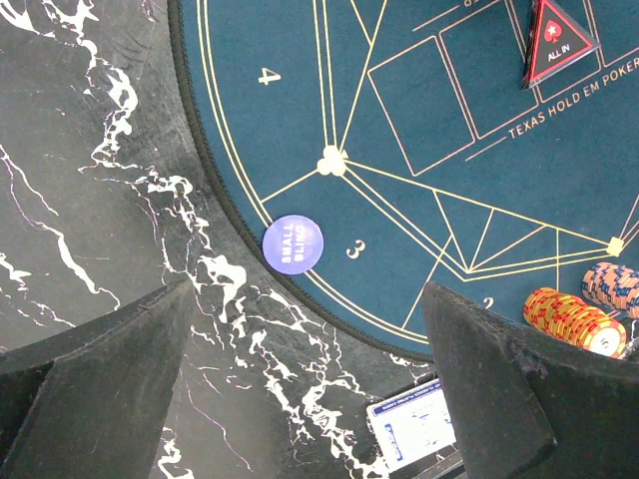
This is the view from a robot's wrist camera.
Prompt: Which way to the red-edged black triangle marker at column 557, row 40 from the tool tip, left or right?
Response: Right.

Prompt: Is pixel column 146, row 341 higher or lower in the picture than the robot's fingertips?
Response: Lower.

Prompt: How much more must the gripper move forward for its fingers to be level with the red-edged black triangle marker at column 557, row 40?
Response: ~236 mm.

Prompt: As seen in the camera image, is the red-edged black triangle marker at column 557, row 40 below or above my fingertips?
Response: Above.

